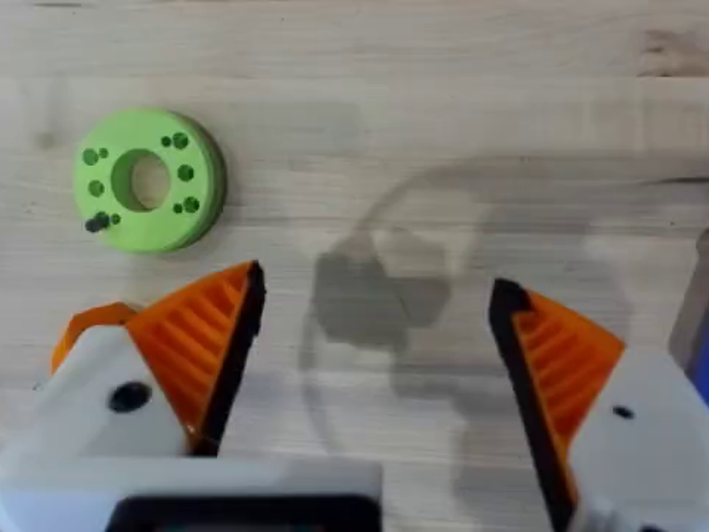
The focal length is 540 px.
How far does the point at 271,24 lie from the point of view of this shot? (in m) 0.326 m, roughly.
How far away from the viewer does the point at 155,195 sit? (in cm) Approximately 34.4 cm.
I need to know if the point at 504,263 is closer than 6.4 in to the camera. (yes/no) no
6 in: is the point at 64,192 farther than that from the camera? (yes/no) yes
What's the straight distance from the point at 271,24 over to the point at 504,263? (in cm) Approximately 20.2 cm.
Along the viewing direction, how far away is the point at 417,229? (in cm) Approximately 32.6 cm.
